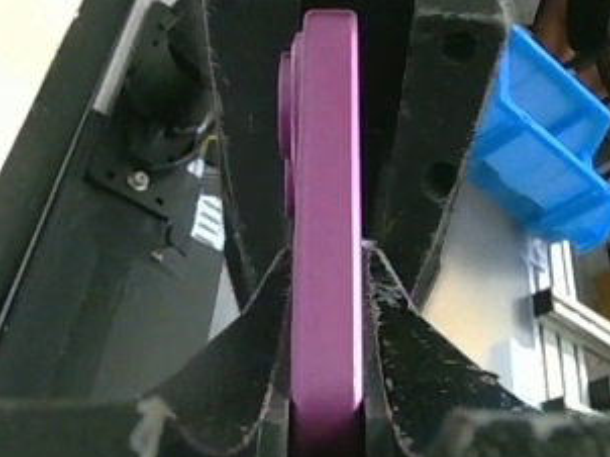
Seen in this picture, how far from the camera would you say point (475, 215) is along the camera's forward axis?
857mm

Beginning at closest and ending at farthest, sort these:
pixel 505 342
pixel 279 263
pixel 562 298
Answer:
pixel 279 263 < pixel 505 342 < pixel 562 298

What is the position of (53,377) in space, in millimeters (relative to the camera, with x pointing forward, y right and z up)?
(475, -146, -86)

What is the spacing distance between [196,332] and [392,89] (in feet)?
1.26

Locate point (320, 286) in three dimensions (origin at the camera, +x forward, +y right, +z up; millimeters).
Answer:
(94, 2, -7)

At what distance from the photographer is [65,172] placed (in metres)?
0.54

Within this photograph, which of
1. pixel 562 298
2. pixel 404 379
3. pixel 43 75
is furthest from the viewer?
pixel 562 298

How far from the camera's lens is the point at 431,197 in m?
0.19

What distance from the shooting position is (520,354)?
80.0 centimetres

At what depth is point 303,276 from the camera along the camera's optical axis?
0.09 metres

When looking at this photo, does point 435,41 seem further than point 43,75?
No

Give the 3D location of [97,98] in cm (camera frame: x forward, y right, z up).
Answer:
(58.5, -15.2, 9.6)

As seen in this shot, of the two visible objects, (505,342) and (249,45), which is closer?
(249,45)

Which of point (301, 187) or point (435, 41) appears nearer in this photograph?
point (301, 187)

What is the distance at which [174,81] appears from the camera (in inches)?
22.21

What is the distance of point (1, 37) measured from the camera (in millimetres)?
555

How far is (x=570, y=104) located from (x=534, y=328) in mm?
282

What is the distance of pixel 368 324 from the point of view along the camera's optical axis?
0.339 ft

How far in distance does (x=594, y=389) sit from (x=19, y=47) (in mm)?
672

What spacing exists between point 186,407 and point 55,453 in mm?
44

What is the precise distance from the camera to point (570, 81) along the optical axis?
2.982 ft

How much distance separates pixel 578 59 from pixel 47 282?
1.92 meters

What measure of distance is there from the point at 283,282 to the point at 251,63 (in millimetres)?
77
